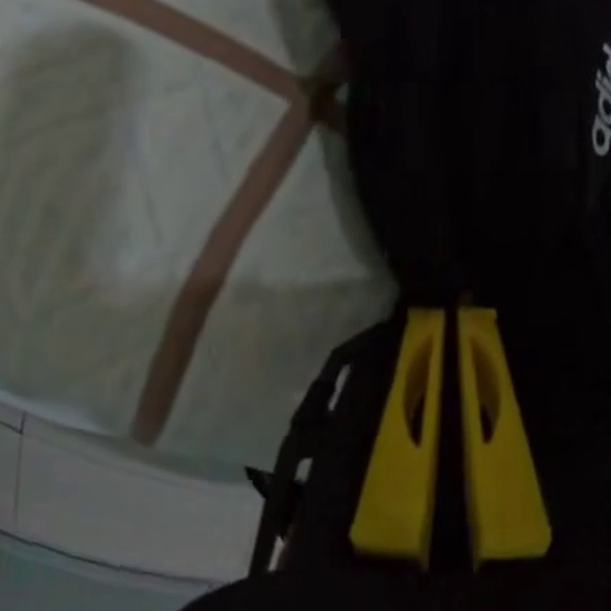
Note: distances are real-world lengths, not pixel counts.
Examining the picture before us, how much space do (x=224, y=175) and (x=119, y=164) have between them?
0.144 ft

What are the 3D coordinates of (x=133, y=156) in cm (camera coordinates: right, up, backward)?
(-7.3, 5.8, -14.8)

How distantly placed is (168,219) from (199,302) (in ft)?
0.121

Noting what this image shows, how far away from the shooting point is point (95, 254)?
6.01 inches

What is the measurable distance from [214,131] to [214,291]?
67 millimetres

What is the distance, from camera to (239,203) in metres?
0.166

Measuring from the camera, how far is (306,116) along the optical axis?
16.5 cm

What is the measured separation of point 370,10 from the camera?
141 millimetres

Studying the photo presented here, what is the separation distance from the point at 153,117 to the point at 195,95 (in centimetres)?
1.9

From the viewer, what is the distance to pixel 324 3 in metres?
0.152

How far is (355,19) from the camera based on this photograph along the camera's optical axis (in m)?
0.145

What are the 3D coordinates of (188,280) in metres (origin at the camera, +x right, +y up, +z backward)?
(-0.051, 0.010, -0.168)

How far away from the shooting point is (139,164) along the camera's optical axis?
5.89 inches

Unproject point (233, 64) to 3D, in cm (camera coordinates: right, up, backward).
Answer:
(-3.7, 10.0, -15.0)

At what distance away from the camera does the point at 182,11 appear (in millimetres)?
137

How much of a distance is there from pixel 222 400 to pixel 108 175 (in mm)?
109

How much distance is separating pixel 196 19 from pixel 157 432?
178 millimetres

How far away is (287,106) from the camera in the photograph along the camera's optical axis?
161 millimetres
